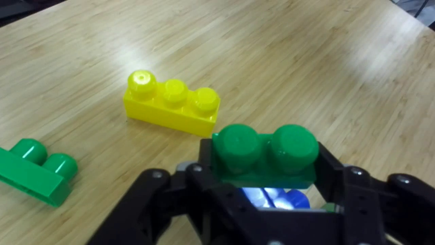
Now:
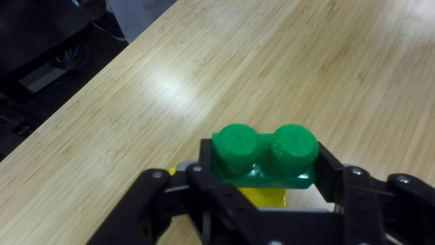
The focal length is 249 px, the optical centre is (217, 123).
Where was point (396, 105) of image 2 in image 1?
[315, 83]
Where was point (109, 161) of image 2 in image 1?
[78, 65]
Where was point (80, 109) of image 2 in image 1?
[58, 19]
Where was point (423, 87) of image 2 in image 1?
[336, 76]
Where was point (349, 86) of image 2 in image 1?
[287, 62]
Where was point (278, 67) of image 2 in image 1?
[238, 34]
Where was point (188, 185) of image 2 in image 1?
on the gripper
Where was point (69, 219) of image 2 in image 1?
[31, 101]
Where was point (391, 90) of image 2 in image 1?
[314, 72]
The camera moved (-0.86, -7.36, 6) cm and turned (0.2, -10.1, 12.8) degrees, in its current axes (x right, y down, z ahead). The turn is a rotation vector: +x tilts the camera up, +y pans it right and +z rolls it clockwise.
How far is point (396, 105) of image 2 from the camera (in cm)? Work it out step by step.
In image 1: (315, 83)
Lens distortion: small
Corrected for the turn = (315, 83) rotated by (-0.2, 10.1, -12.8) degrees = (357, 53)
Disparity in y = 53 - 105 = -52 px
Pixels from centre = 53 - 123 = -70 px
Depth = (focal length * move down - pixels from centre * move ahead) / disparity = (249 * (-7.36) - (-70) * 6) / (-52) = (-1832.64 - (-420)) / (-52) = -1412.64 / (-52) = 27.2 cm
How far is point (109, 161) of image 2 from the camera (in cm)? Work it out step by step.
In image 1: (78, 65)
Lens distortion: small
Corrected for the turn = (78, 65) rotated by (-0.2, 10.1, -12.8) degrees = (122, 95)
Disparity in y = 95 - 161 = -66 px
Pixels from centre = 95 - 123 = -28 px
Depth = (focal length * move down - pixels from centre * move ahead) / disparity = (249 * (-7.36) - (-28) * 6) / (-66) = (-1832.64 - (-168)) / (-66) = -1664.64 / (-66) = 25.2 cm
